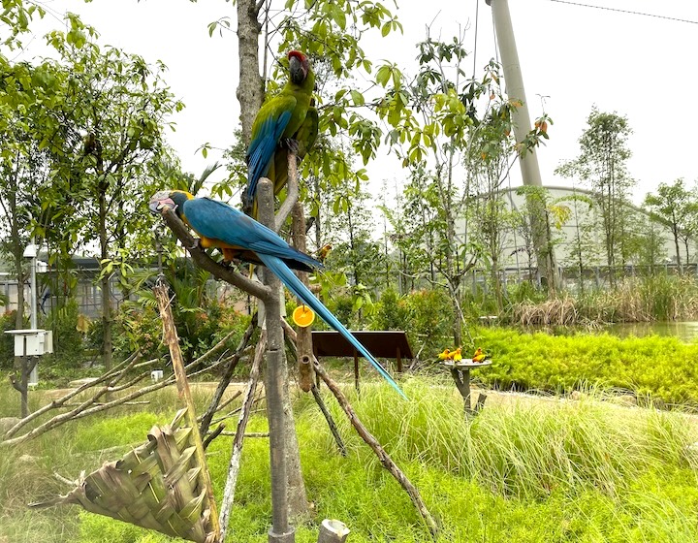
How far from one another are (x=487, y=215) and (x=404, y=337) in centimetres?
763

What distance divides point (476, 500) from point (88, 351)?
8255 millimetres

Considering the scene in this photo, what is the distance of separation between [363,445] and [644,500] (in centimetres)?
152

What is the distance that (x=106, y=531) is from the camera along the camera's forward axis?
218 cm

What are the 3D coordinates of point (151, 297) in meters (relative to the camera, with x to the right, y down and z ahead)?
(-1.57, 0.20, 3.80)

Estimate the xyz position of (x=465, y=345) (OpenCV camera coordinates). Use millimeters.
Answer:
(1500, 952, 6133)

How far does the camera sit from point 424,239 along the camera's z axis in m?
8.45

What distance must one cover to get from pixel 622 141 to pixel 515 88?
10.3 feet

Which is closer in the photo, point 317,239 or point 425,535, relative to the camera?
point 425,535

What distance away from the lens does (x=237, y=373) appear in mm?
6906

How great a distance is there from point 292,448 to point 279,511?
4.03ft

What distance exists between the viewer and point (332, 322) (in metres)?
1.00

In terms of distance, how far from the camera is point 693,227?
14828mm

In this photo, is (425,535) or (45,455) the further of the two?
(45,455)

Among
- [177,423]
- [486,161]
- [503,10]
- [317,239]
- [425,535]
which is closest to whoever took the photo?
[177,423]

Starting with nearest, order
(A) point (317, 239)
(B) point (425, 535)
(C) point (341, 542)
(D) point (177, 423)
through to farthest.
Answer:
1. (C) point (341, 542)
2. (D) point (177, 423)
3. (B) point (425, 535)
4. (A) point (317, 239)

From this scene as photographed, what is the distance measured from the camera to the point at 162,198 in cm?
110

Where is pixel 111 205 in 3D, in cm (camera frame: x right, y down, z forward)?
(-262, -73, 529)

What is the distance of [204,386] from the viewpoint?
556cm

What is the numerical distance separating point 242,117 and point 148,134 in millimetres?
3109

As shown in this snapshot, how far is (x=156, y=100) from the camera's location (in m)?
4.98

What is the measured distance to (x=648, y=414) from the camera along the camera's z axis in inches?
125

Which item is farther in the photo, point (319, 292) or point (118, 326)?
point (118, 326)
